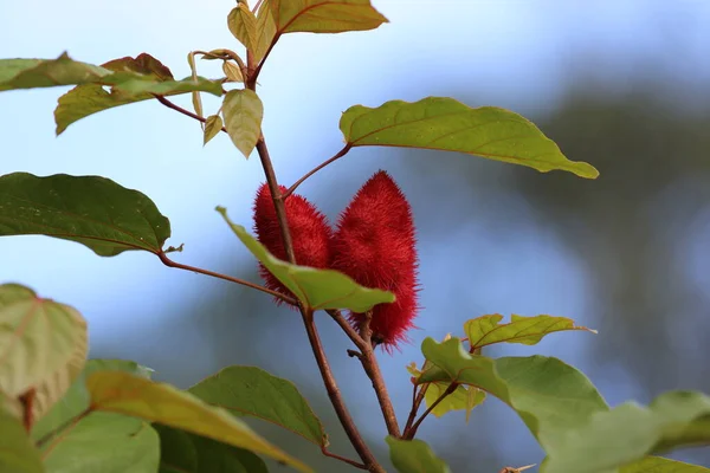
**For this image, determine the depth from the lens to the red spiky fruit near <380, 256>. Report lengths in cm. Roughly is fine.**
About 40 cm from the camera.

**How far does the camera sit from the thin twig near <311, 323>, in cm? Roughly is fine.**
Somewhere near 37 cm.

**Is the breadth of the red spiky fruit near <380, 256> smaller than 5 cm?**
Yes.

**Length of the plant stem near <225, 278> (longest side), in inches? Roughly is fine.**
2 in end to end.

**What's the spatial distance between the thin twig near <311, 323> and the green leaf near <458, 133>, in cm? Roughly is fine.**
Estimated: 7 cm.

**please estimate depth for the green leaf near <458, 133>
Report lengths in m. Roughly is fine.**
The depth is 0.39 m.

